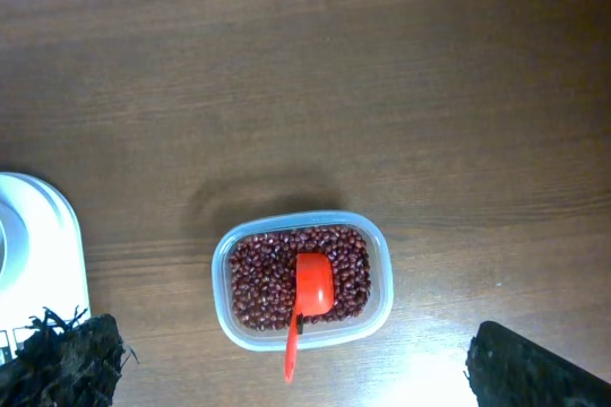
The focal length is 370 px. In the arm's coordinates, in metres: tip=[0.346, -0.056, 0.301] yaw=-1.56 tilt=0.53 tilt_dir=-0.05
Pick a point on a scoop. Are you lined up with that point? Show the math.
Scoop: pixel (315, 271)
Going straight down, the gripper lands at: (292, 266)
Offset right in the image ≈ 0.020 m
Offset up in the image ≈ -0.003 m
Image right, in the arm's axes = (cos(yaw), sin(yaw)) = (cos(-1.56), sin(-1.56)) = (0.011, -1.000)
Image up, in the arm's axes = (-sin(yaw), cos(yaw)) = (1.000, 0.011)
Move = offset right · image right + offset up · image up = 0.020 · (0.011, -1.000) + (-0.003) · (1.000, 0.011) = (-0.003, -0.020) m
New position = tip + move = (0.346, -0.056) + (-0.003, -0.020) = (0.343, -0.076) m
Distance to move = √((-0.003)² + (-0.020)²) = 0.02022 m
Lined up (within 0.02 m)? 0.02022 ≥ 0.02, so no
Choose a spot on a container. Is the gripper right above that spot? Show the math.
Container: pixel (327, 334)
Going straight down, the gripper lands at: (292, 266)
Offset right in the image ≈ 0.031 m
Offset up in the image ≈ -0.059 m
Image right, in the arm's axes = (cos(yaw), sin(yaw)) = (cos(-1.56), sin(-1.56)) = (0.011, -1.000)
Image up, in the arm's axes = (-sin(yaw), cos(yaw)) = (1.000, 0.011)
Move = offset right · image right + offset up · image up = 0.031 · (0.011, -1.000) + (-0.059) · (1.000, 0.011) = (-0.059, -0.032) m
New position = tip + move = (0.346, -0.056) + (-0.059, -0.032) = (0.287, -0.088) m
Distance to move = √((-0.059)² + (-0.032)²) = 0.067 m
Lined up (within 0.02 m)? 0.067 ≥ 0.02, so no
